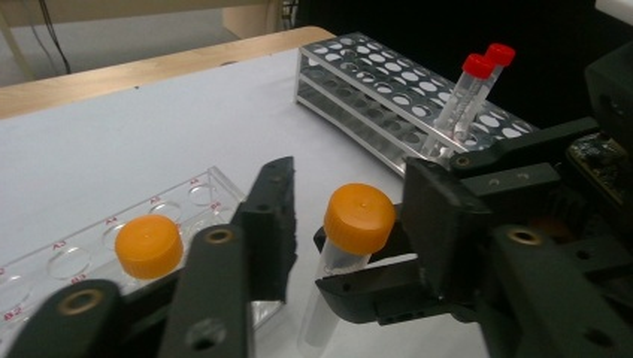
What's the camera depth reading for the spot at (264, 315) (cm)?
21.8 centimetres
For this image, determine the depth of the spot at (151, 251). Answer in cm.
10.9 centimetres
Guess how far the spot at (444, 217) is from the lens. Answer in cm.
7.7 centimetres
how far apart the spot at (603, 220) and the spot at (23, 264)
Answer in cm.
23.5 centimetres
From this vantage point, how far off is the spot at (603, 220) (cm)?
10.4 centimetres
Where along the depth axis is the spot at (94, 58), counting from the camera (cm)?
170.3 centimetres
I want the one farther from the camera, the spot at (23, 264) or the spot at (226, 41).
The spot at (226, 41)
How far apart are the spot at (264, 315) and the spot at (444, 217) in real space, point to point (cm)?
17.6 centimetres
